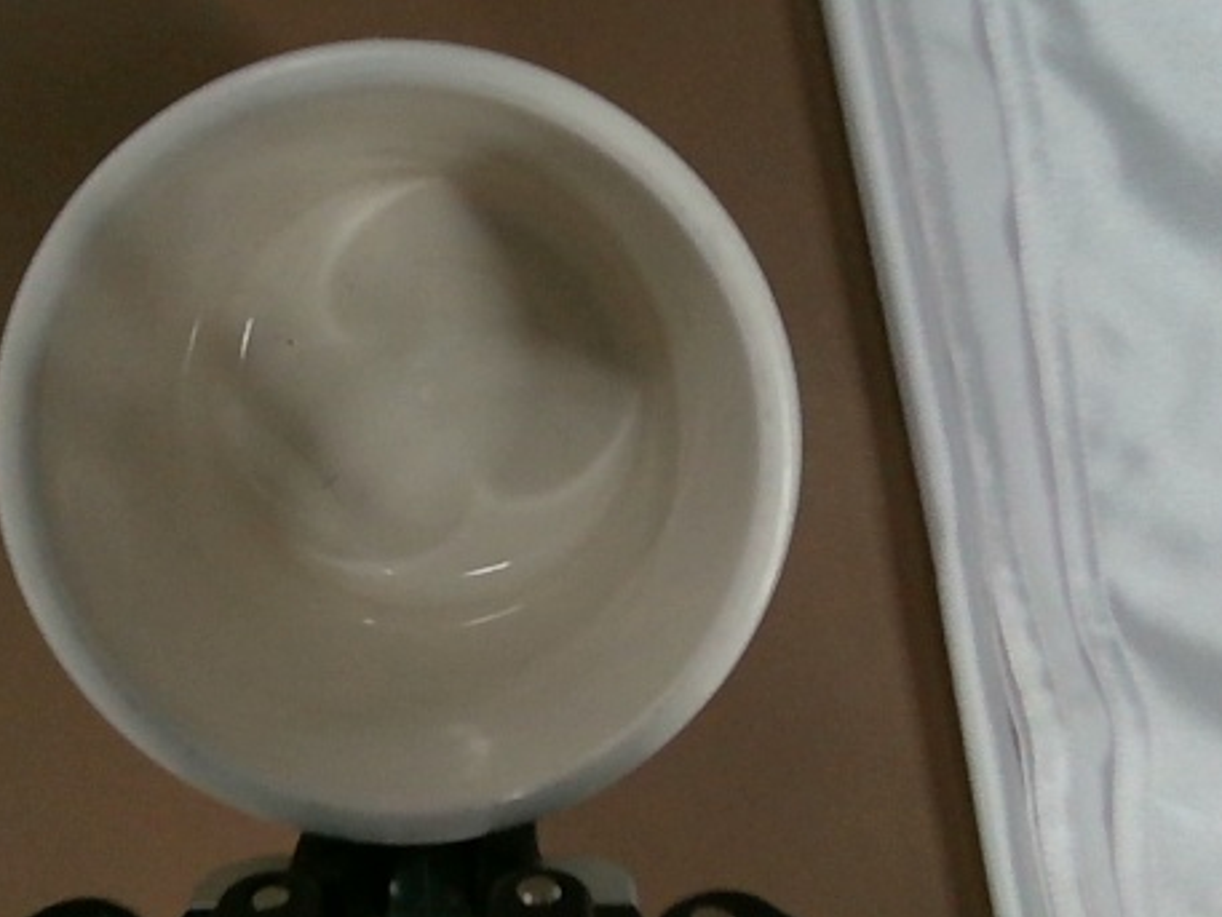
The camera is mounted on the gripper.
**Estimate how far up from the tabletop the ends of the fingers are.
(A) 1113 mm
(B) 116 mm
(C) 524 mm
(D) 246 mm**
B

